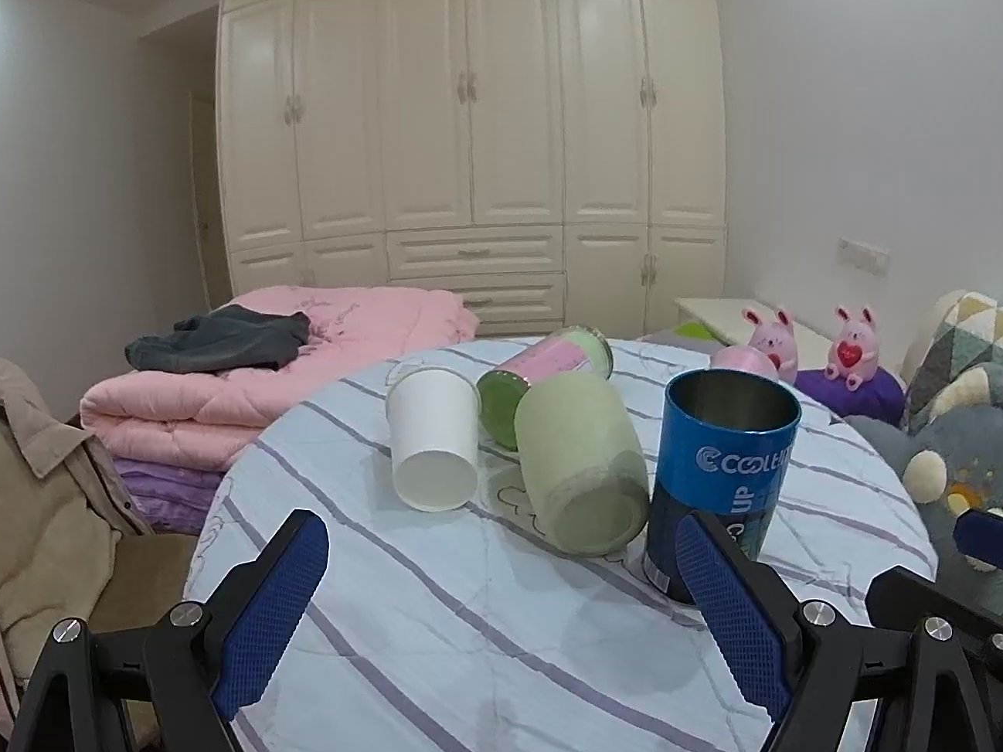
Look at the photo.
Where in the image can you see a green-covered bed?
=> not in frame
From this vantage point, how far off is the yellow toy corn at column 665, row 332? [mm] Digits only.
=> not visible
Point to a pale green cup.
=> column 581, row 463
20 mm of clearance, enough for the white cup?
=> nope
